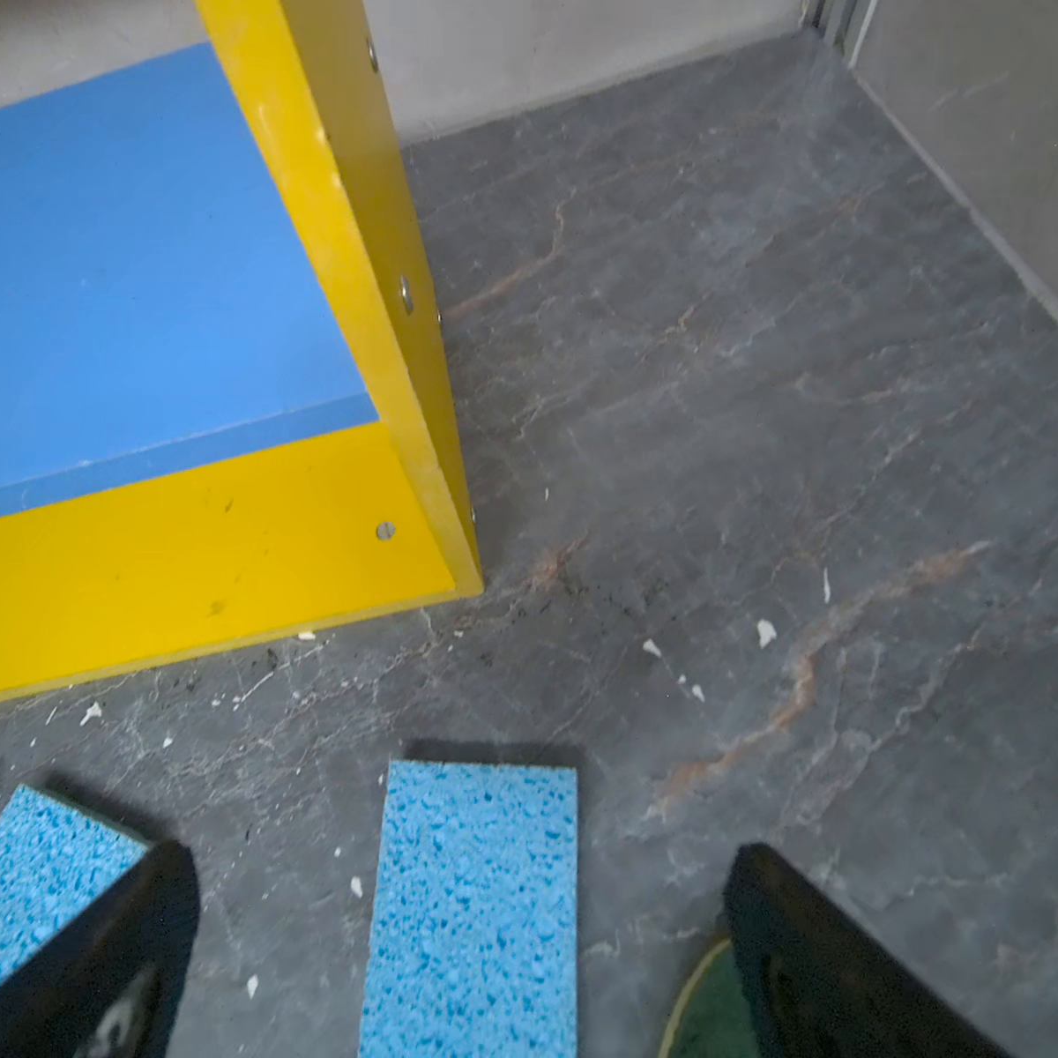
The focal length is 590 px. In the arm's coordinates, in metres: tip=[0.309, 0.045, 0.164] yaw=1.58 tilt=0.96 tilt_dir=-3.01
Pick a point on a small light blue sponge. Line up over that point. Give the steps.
Small light blue sponge: pixel (475, 905)
Spot straight below the gripper: (528, 864)
Gap right in the picture ~ -0.020 m
Gap up in the picture ~ -0.013 m
Picture right, in the arm's axes = (cos(yaw), sin(yaw)) = (cos(1.58), sin(1.58)) = (-0.009, 1.000)
Picture up, in the arm's axes = (-sin(yaw), cos(yaw)) = (-1.000, -0.009)
Move = gap right * picture right + gap up * picture up = -0.020 * (-0.009, 1.000) + (-0.013) * (-1.000, -0.009) = (0.013, -0.020) m
New position = tip + move = (0.309, 0.045) + (0.013, -0.020) = (0.322, 0.025) m
Length of the move = sqrt(0.013**2 + (-0.020)**2) = 0.024 m
Lined up before moving (within 0.02 m)? 0.024 >= 0.02, so no
